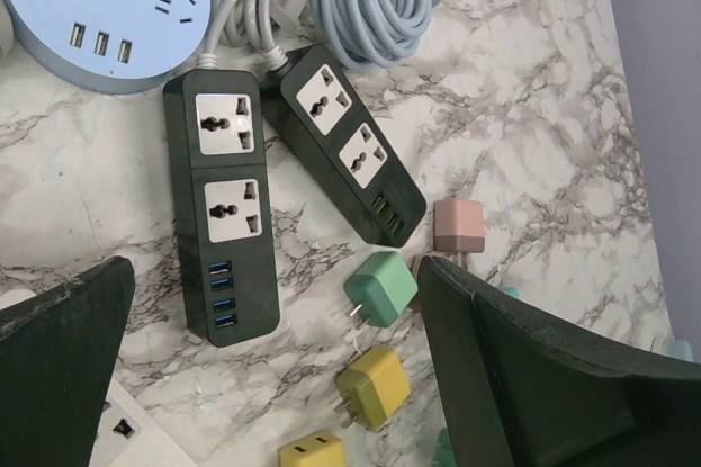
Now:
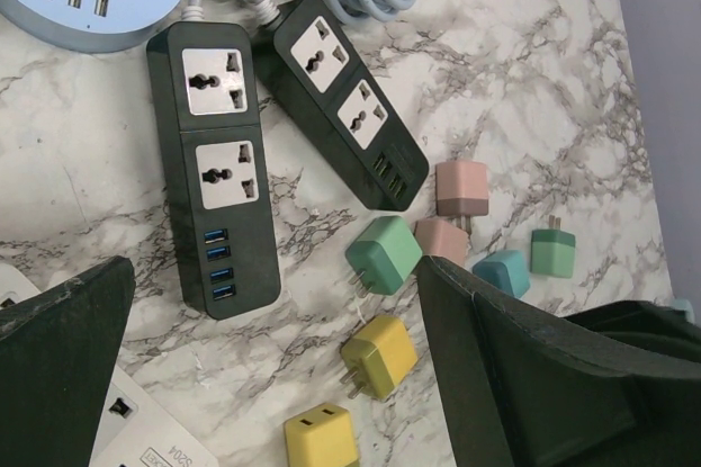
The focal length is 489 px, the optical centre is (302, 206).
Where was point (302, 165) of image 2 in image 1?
[304, 201]
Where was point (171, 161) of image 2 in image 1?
[181, 195]
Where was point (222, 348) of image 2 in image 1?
[221, 374]
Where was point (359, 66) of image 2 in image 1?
[361, 111]
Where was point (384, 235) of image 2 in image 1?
[381, 270]
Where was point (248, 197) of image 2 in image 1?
[251, 231]
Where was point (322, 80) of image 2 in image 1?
[325, 123]
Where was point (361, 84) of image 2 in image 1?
[363, 127]
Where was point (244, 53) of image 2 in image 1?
[253, 97]
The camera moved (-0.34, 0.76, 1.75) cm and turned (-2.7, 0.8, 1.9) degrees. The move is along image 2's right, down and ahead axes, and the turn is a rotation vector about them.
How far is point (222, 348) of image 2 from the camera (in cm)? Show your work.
Match in image 1: (221, 374)
Lens distortion: small
Without the rotation = (221, 374) rotated by (2.7, -0.8, -1.9) degrees = (220, 352)
Parallax in y = 352 - 348 = 4 px, too small to triangulate
Estimated depth: about 29.7 cm
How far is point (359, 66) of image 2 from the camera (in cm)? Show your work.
Match in image 1: (361, 111)
Lens distortion: small
Without the rotation = (361, 111) rotated by (2.7, -0.8, -1.9) degrees = (351, 85)
Parallax in y = 85 - 66 = 19 px
Pixels from centre = 85 - 206 = -121 px
Depth = (focal length * move down - pixels from centre * move ahead) / parallax = (489 * 0.76 - (-121) * 1.75) / 19 = (371.64 - (-211.75)) / 19 = 583.39 / 19 = 30.7 cm
